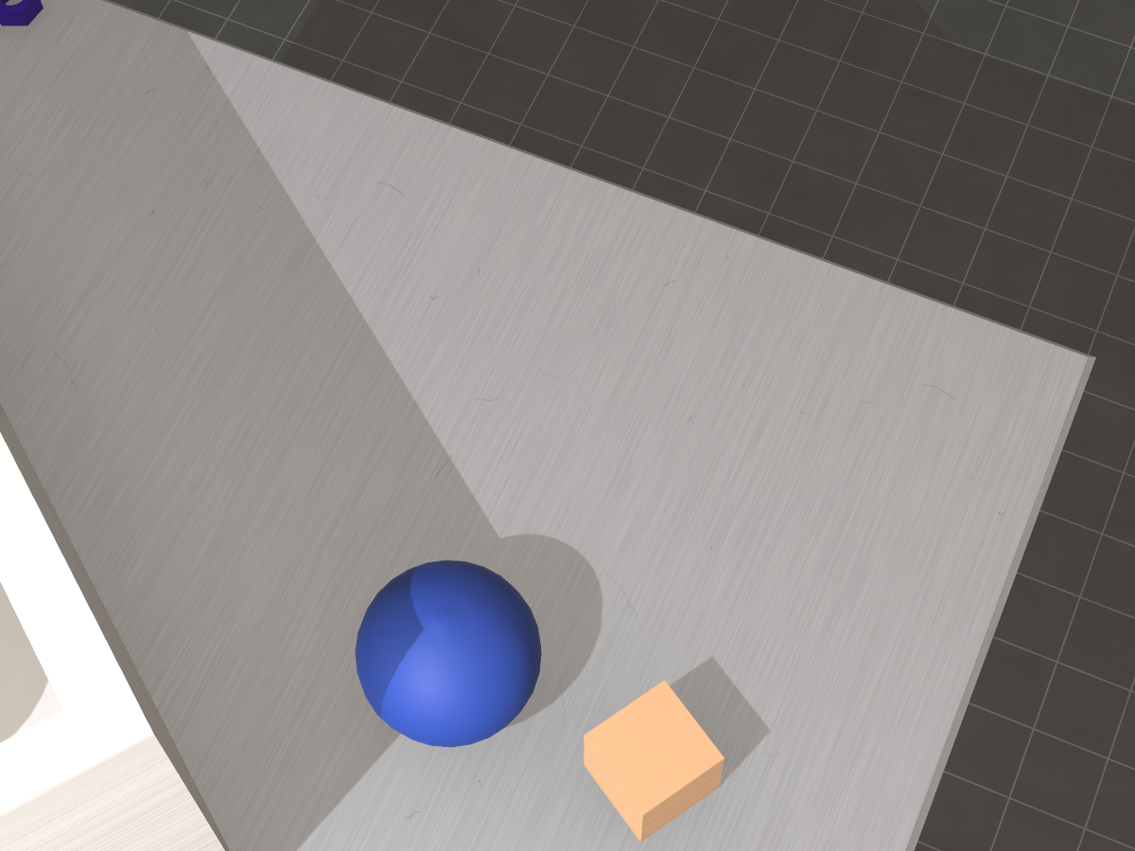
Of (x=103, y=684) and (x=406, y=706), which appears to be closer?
(x=103, y=684)

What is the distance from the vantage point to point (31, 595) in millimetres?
373

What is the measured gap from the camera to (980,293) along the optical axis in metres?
1.603

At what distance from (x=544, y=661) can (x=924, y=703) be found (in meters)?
0.091

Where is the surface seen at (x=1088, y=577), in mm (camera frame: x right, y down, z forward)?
(381, 111, 1495)

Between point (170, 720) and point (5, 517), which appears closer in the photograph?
point (5, 517)

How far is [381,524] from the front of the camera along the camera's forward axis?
510 millimetres

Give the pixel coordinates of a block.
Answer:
[653, 760]

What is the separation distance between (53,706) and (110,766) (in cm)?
13.0

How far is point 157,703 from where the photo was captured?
489 mm

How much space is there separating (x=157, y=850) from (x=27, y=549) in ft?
0.238

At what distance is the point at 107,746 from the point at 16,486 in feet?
0.181

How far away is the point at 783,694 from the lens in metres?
0.489

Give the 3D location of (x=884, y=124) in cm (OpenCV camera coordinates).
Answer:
(26.0, -24.7, 167.6)

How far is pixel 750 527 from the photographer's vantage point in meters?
0.508

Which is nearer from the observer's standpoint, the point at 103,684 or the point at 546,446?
the point at 103,684

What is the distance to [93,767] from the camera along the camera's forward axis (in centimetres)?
35.9

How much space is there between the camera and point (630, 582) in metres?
0.502
